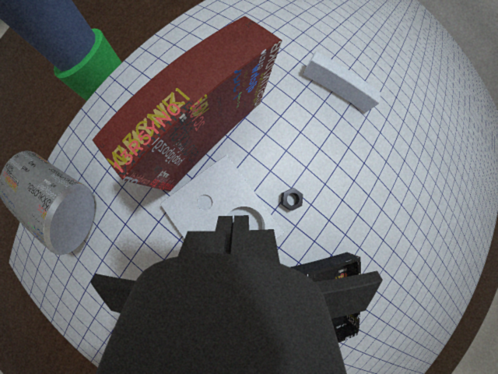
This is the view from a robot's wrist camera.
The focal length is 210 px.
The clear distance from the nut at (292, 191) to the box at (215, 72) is 8 centimeters.
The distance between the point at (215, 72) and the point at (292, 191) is 13 centimeters.
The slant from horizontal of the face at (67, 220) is 90°.
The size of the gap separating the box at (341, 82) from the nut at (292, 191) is 13 centimeters.
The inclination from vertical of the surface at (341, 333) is 0°.
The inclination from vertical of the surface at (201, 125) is 0°.
